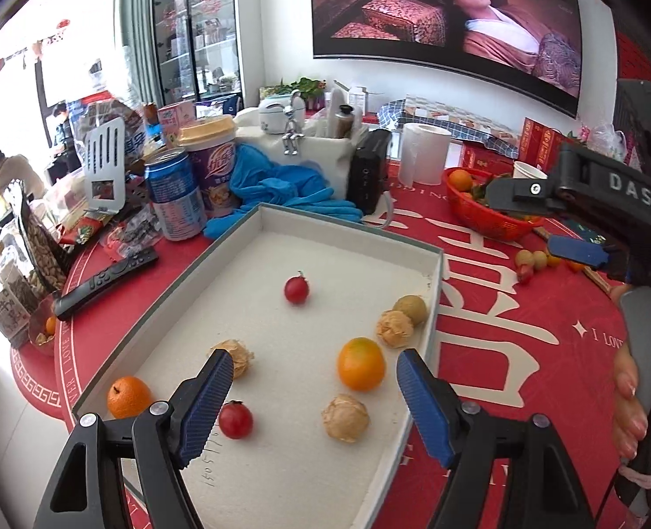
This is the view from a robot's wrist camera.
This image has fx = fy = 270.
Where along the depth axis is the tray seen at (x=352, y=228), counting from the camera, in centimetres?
About 26.8 cm
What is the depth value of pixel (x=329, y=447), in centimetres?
About 13.9 cm
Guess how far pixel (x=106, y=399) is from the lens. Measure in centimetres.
About 13.7 cm
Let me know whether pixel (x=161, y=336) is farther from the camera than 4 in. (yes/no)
Yes
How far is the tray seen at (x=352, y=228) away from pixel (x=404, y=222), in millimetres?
About 102 mm
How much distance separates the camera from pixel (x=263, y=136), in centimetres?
About 31.8 cm
